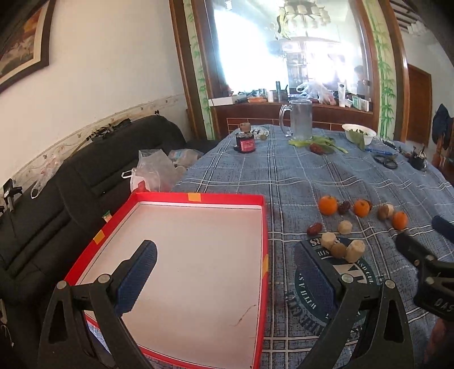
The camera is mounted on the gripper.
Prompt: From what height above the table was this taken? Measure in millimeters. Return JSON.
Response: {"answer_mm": 199}

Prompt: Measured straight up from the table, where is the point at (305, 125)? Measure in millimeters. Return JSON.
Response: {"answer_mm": 69}

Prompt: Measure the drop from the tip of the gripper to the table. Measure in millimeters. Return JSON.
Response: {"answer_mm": 100}

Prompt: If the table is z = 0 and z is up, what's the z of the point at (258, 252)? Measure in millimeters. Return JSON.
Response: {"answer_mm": 0}

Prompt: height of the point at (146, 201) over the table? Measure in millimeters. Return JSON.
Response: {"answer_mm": 19}

